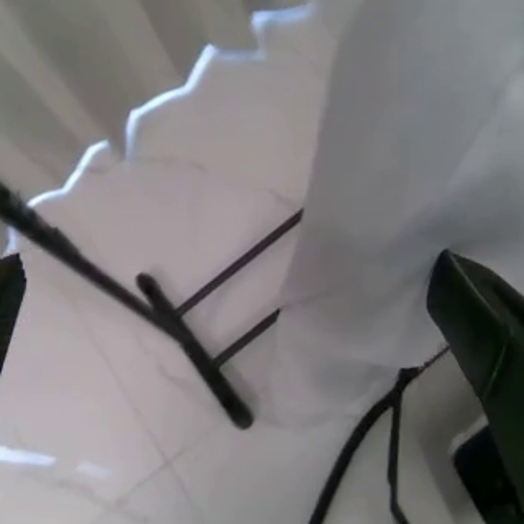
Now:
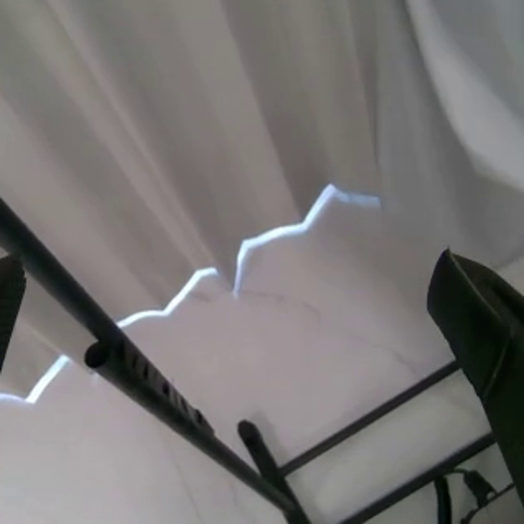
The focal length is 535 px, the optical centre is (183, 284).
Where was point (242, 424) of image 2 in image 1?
[140, 276]
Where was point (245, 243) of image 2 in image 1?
[133, 113]
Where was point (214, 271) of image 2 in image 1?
[105, 144]
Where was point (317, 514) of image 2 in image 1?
[211, 343]
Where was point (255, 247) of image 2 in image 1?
[142, 115]
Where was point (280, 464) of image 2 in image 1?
[176, 305]
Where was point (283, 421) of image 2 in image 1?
[177, 269]
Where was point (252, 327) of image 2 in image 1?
[145, 191]
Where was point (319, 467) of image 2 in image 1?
[211, 302]
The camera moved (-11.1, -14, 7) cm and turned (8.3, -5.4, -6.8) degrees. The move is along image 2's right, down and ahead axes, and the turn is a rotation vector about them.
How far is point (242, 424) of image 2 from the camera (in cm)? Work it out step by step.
Match in image 1: (140, 276)
Lens distortion: small
Corrected for the turn = (140, 276) rotated by (-8.3, 5.4, 6.8) degrees = (187, 352)
Disparity in y = 352 - 424 = -72 px
Pixels from centre = 352 - 284 = 68 px
Depth = (focal length * move down - pixels from centre * move ahead) / disparity = (535 * (-14) - 68 * 7) / (-72) = (-7490 - 476) / (-72) = -7966 / (-72) = 110.6 cm
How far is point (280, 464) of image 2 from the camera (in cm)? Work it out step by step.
Match in image 1: (176, 305)
Lens distortion: small
Corrected for the turn = (176, 305) rotated by (-8.3, 5.4, 6.8) degrees = (220, 386)
Disparity in y = 386 - 464 = -78 px
Pixels from centre = 386 - 284 = 102 px
Depth = (focal length * move down - pixels from centre * move ahead) / disparity = (535 * (-14) - 102 * 7) / (-78) = (-7490 - 714) / (-78) = -8204 / (-78) = 105.2 cm
